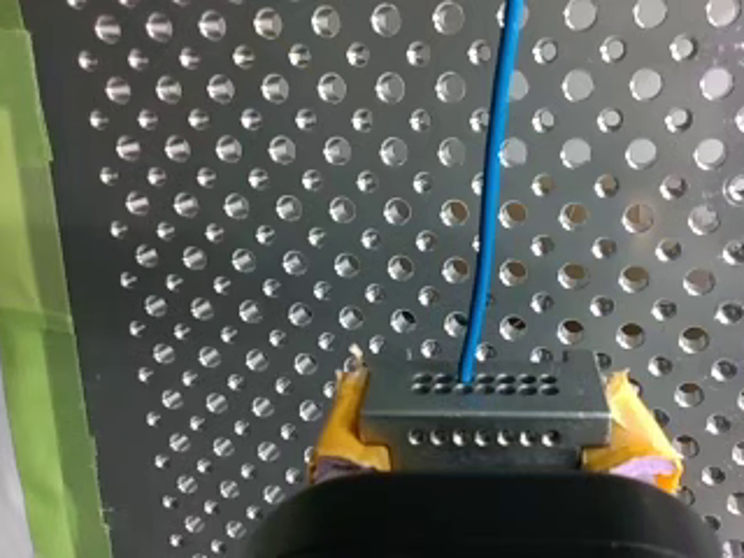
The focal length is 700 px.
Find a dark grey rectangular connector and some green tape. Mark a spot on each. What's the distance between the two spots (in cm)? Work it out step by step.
Dark grey rectangular connector: pixel (517, 419), depth: about 11.5 cm
Green tape: pixel (17, 219), depth: about 27.3 cm
Offset in the image plane: about 19.2 cm
Depth offset = 27.3 - 11.5 = 15.8 cm
Total distance = sqrt(offset in the image plane^2 + depth offset^2) = sqrt(19.2^2 + 15.8^2) = 24.9 cm
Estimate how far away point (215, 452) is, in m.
0.29
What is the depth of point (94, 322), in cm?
28.1
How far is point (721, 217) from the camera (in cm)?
21.8
